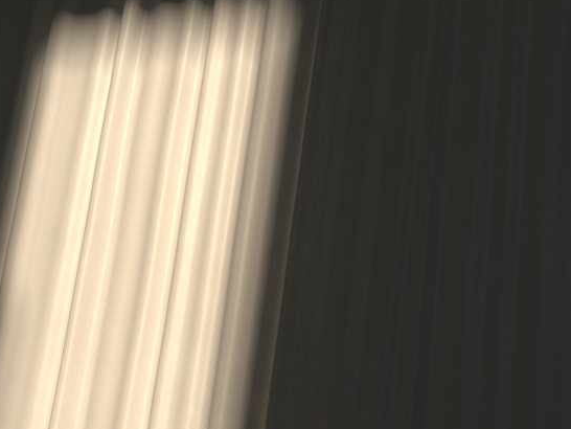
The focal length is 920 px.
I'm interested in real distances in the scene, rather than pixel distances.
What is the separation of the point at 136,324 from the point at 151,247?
48 centimetres

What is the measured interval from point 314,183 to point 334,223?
287 millimetres

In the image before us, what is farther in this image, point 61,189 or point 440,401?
point 61,189

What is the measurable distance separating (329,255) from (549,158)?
122 cm

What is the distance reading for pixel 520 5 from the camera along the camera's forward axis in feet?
17.4

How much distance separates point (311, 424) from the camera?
4810 mm

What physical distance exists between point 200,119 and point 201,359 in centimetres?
150

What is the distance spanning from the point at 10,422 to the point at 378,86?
295cm

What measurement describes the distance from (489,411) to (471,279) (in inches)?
26.9

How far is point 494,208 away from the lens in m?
4.92

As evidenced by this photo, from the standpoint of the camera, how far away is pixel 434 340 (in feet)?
15.6

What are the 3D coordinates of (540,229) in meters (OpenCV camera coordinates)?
(1.27, 0.09, 4.76)

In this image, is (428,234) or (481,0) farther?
(481,0)

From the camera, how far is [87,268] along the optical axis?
220 inches

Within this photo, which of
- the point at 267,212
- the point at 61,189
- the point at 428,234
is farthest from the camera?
the point at 61,189

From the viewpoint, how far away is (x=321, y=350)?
16.2 feet

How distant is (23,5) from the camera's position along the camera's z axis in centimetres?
671

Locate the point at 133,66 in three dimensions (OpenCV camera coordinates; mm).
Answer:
(-994, -949, 6149)

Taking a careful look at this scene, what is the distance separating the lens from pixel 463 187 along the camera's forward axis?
4.99 metres

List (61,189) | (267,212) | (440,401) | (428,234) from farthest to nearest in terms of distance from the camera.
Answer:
1. (61,189)
2. (267,212)
3. (428,234)
4. (440,401)

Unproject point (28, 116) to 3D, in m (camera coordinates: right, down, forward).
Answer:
(-1.76, -0.66, 6.35)

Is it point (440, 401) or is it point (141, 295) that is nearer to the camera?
point (440, 401)

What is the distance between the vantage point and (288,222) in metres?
5.30
